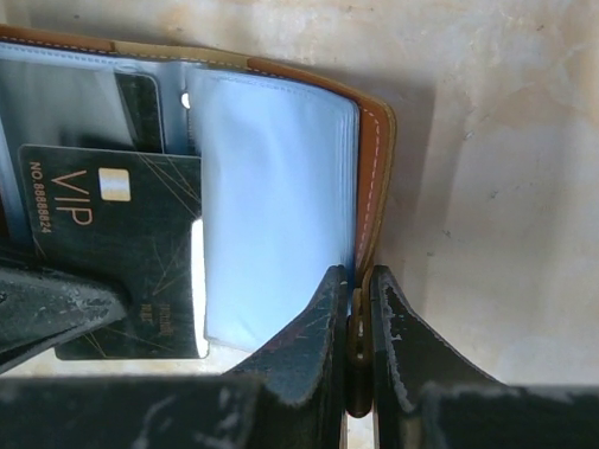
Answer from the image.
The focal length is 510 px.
In this picture, how far from the camera is the surface at (167, 138) in centimetres? No need to be exact. 16
Of the surface at (189, 296) and the surface at (526, 37), which has the smaller depth? surface at (526, 37)
So how far away from us is the surface at (21, 79) in this picture in centimetres? No need to be exact. 17
Could you estimate how far the surface at (387, 19) is from the camera in centimetres? No need to be exact. 13
farther from camera: the surface at (325, 42) or the surface at (295, 353)? surface at (325, 42)
